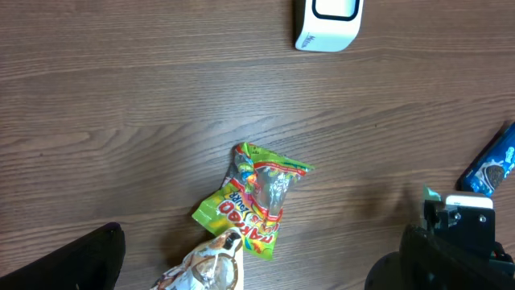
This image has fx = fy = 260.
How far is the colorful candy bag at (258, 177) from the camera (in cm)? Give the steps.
True size ~ 11.8 cm
Endpoints: (237, 226), (271, 151)
Size in pixels = sqrt((271 - 237)**2 + (226 - 151)**2) = 82 px
Depth = focal length * true size / size in pixels = 260 * 11.8 / 82 = 37.4 cm
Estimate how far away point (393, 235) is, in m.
0.455
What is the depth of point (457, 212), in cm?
27.1
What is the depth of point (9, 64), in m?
0.354
